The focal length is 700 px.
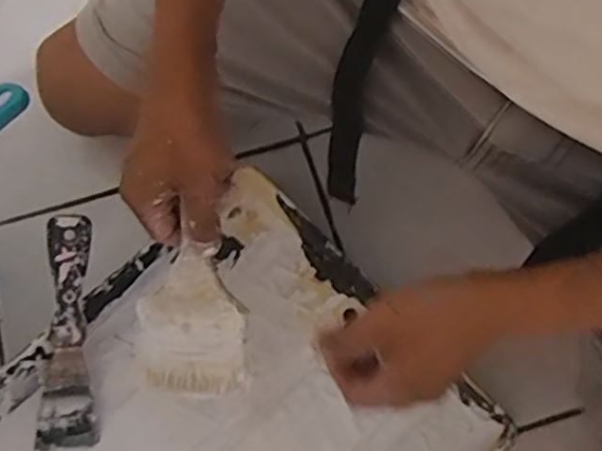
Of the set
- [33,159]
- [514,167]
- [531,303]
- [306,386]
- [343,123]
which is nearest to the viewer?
[531,303]

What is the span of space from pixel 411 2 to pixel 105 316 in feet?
1.12

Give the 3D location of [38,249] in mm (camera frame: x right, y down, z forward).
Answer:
(-241, 22, 641)

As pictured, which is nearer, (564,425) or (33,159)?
(564,425)

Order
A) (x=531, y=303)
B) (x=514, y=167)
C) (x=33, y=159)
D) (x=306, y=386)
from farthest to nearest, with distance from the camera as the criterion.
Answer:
(x=33, y=159) → (x=306, y=386) → (x=514, y=167) → (x=531, y=303)

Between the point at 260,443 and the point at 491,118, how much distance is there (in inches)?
11.97

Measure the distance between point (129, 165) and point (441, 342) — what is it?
0.21 m

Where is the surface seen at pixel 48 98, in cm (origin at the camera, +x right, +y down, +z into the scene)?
(-21.8, -11.0, 60.2)

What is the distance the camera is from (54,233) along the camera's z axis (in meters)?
0.51

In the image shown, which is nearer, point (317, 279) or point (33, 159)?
point (317, 279)

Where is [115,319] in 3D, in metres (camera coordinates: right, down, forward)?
(-0.150, 0.076, 0.564)

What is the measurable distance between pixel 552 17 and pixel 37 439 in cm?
46.4

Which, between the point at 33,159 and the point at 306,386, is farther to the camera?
the point at 33,159

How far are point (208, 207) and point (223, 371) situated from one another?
124mm

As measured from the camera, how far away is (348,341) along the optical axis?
41.3 centimetres

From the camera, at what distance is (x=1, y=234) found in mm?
629

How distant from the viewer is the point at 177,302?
1.521ft

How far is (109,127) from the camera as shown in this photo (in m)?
0.60

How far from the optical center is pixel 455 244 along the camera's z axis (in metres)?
0.56

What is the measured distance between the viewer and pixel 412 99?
45.1cm

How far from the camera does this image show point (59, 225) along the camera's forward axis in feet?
1.66

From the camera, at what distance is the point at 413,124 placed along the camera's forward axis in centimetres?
46.0

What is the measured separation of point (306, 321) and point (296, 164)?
163mm
